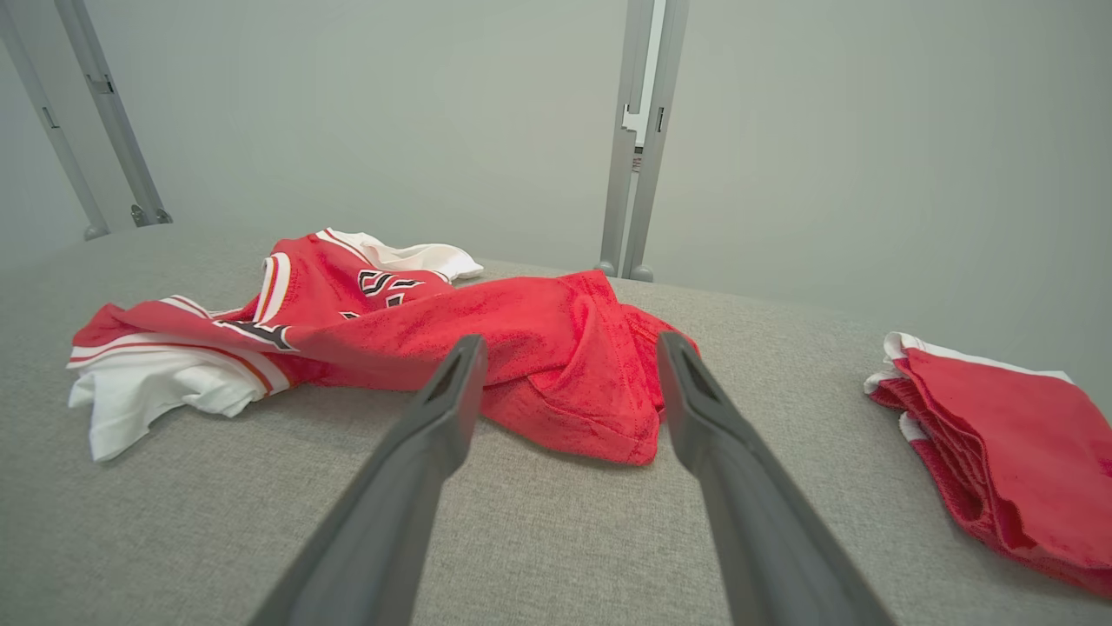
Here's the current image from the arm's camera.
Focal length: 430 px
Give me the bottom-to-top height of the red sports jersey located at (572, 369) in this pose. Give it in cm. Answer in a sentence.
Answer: I'd say 8.2 cm.
